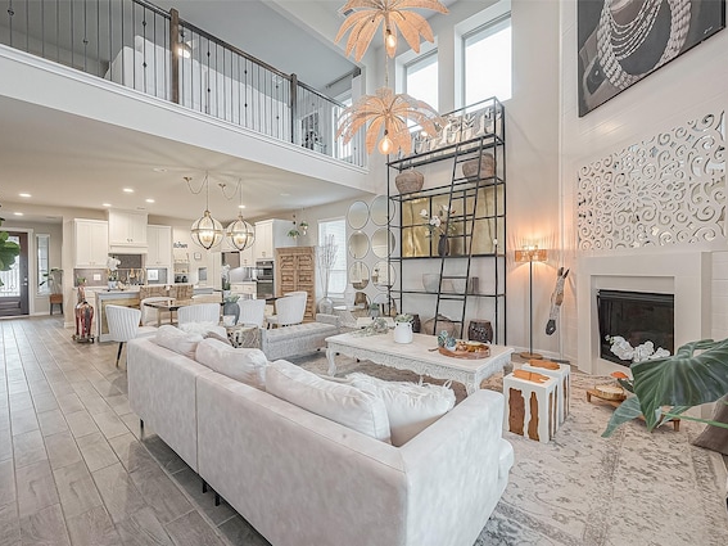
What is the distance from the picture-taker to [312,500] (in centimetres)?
118

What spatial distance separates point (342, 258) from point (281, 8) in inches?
175

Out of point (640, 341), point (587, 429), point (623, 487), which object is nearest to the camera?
point (623, 487)

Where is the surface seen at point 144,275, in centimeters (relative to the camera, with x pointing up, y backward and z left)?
(-6, -786, 526)

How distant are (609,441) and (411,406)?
2008 mm

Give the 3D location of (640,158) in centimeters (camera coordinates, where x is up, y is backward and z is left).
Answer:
(112, -337, -269)

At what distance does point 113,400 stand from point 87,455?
104cm

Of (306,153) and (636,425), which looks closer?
(636,425)

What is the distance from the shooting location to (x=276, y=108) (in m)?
5.89

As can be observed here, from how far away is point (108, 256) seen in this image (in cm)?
724

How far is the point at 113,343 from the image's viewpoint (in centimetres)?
560

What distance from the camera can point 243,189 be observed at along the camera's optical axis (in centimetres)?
598

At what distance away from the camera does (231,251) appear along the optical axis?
9.09 metres

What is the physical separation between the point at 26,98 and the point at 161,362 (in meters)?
2.60

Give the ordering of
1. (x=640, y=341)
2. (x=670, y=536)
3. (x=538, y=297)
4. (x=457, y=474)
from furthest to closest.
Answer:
(x=538, y=297) → (x=640, y=341) → (x=670, y=536) → (x=457, y=474)

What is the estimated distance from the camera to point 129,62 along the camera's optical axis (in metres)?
4.28

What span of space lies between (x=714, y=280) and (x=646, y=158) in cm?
128

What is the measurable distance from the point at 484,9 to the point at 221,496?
675cm

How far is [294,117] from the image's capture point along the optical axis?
527 centimetres

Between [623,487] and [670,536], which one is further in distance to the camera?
[623,487]

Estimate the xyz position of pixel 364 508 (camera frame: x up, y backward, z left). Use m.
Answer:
(-0.72, -1.03, 0.00)

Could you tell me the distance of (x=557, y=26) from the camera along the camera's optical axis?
445cm

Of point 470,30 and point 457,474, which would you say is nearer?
point 457,474
